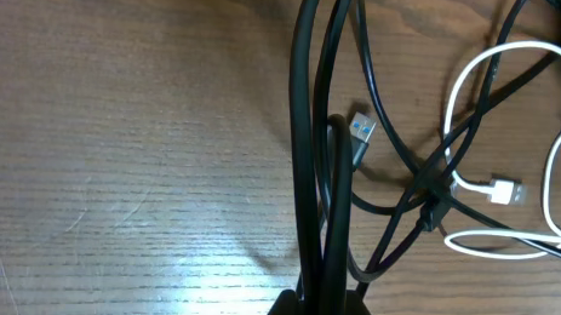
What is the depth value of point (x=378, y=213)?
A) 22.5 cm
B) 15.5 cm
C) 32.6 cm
A
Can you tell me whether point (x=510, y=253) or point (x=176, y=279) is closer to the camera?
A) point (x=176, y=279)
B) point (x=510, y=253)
A
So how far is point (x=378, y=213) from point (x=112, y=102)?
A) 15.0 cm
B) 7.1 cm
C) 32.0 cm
A
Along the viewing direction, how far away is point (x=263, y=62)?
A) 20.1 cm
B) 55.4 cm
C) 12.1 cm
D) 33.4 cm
A
